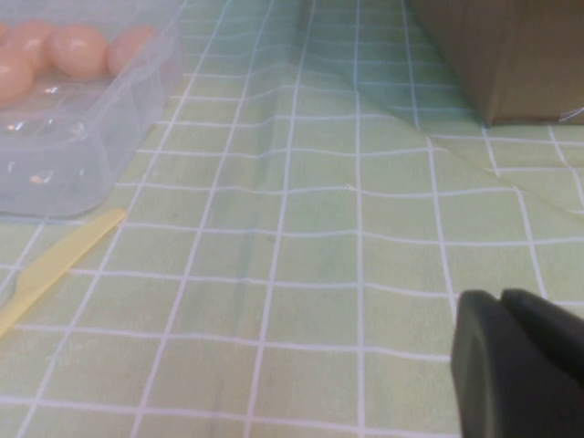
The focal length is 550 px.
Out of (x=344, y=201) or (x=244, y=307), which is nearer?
(x=244, y=307)

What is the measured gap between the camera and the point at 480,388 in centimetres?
10.0

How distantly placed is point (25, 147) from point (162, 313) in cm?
11.7

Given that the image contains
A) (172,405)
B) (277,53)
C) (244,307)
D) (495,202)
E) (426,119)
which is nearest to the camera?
(172,405)

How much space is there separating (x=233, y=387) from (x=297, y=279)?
7.2 cm

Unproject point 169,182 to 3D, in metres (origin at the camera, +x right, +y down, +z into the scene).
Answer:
(-0.077, -0.029, 0.368)

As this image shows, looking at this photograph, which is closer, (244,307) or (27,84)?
(244,307)

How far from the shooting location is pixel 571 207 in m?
0.338

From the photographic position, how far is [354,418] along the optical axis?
238mm

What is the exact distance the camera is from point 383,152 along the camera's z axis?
0.376 meters

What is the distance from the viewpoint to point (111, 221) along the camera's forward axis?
0.339 meters

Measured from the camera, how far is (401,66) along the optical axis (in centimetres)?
48.4

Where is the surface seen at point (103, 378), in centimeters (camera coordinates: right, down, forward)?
(-8.4, 7.1, 25.8)

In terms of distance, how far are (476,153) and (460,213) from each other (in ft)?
0.242

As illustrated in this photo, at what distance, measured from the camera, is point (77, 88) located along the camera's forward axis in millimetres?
438

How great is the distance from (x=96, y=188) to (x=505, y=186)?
0.845 feet

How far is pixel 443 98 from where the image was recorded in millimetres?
442

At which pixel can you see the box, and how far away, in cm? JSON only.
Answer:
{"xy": [82, 138], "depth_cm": 32.1}
